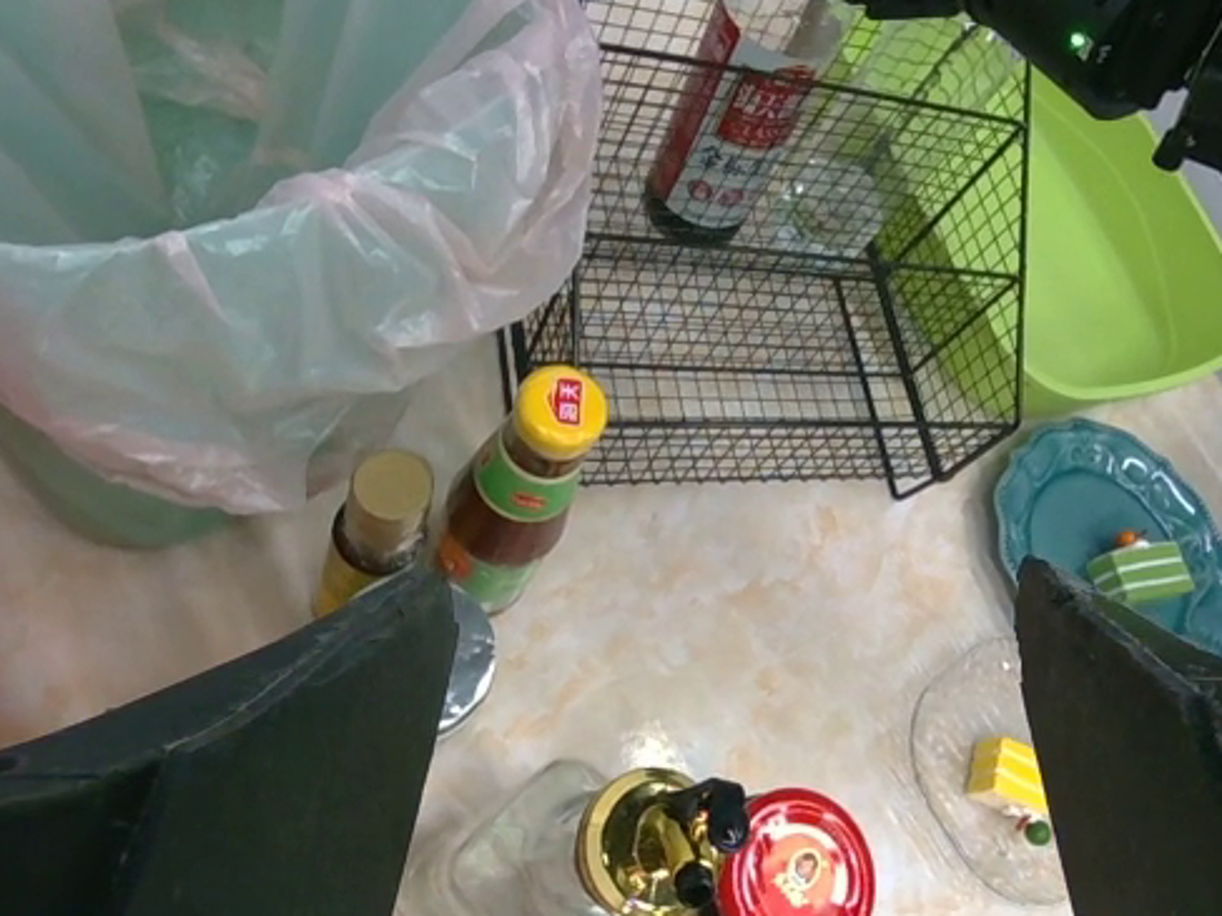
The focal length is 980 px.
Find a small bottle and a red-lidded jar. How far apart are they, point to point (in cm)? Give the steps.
Small bottle: at (377, 530), depth ≈ 35.7 cm
Red-lidded jar: at (791, 912), depth ≈ 36.2 cm
Offset across the image ≈ 20.7 cm
Depth offset = 36.2 − 35.7 = 0.5 cm
Distance = √(offset across the image² + depth offset²) = √(20.7² + 0.5²) = 20.7 cm
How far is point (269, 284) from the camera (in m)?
0.26
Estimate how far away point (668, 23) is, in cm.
74.4
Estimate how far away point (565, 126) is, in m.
0.33
